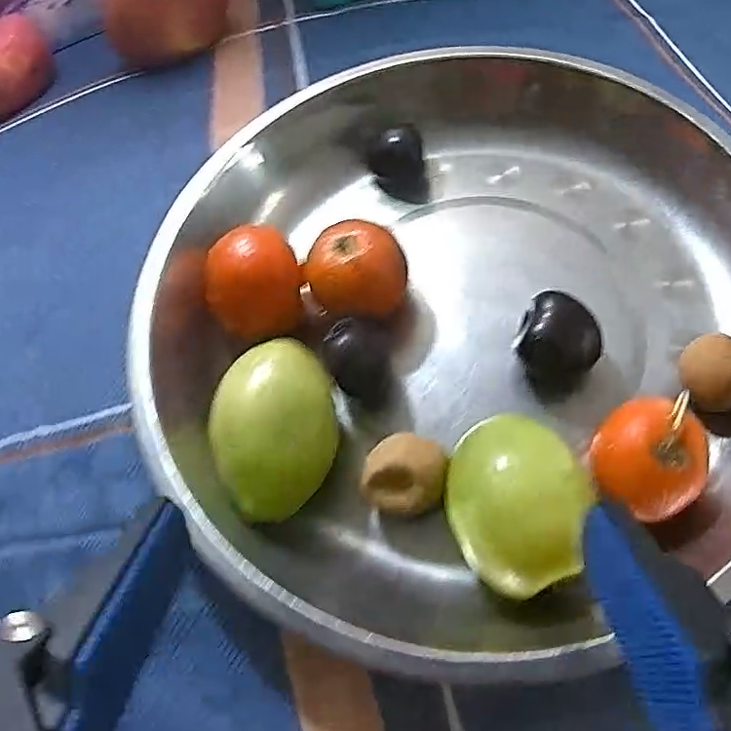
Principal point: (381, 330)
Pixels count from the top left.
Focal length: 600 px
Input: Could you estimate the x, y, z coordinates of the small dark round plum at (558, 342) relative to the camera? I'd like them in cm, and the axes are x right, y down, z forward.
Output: (5.5, -0.1, 18.1)
